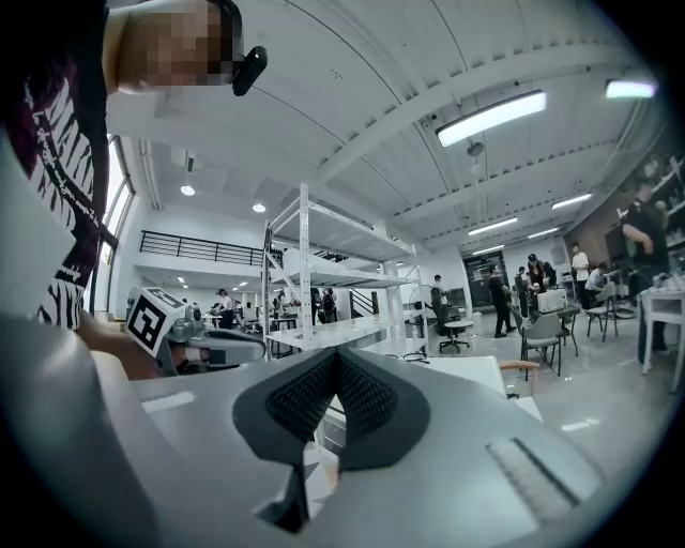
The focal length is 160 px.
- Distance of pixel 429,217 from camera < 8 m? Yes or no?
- Yes.
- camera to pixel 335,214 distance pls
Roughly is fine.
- 1.1 m.
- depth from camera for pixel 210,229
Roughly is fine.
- 5.2 m.
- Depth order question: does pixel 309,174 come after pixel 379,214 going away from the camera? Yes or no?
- No.
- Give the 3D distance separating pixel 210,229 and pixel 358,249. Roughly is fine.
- 6.4 m.
